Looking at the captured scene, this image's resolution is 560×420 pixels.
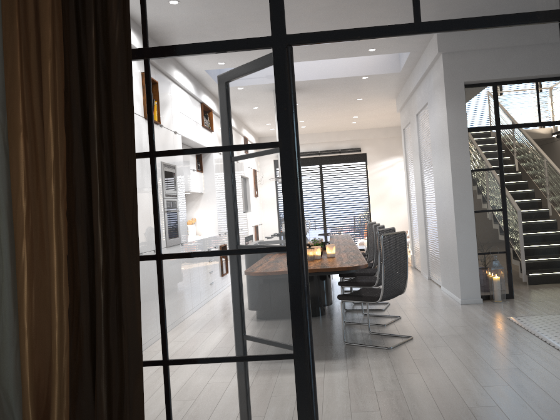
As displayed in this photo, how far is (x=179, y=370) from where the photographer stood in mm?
2779

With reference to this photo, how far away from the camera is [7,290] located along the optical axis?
2.54 metres

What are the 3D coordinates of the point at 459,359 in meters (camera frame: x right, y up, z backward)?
(1.44, -1.20, -4.45)

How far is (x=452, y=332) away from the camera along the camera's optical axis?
5.34m

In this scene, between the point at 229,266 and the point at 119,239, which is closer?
the point at 119,239

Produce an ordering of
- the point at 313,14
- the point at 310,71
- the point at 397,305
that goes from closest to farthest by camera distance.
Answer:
the point at 313,14 → the point at 397,305 → the point at 310,71

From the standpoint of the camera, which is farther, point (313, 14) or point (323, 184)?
point (323, 184)

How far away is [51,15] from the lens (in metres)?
2.52

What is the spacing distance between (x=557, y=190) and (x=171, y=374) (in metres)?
7.88

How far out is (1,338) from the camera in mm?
2554

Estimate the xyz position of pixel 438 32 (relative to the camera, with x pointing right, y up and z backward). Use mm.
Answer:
(769, 859, -2645)

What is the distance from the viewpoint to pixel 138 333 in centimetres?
235

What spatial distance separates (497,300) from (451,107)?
94.4 inches

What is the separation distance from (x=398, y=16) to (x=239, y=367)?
188 centimetres

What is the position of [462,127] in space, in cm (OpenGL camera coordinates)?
(223, 101, -670)

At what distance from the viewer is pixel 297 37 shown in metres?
2.70

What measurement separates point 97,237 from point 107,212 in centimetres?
12

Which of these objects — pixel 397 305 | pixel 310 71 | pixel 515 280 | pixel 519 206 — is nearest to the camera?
pixel 397 305

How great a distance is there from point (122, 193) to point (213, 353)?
0.92m

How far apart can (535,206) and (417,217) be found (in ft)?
6.53

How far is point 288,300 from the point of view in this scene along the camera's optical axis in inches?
107

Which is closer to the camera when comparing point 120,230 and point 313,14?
point 120,230

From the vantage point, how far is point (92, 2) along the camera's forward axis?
96.2 inches
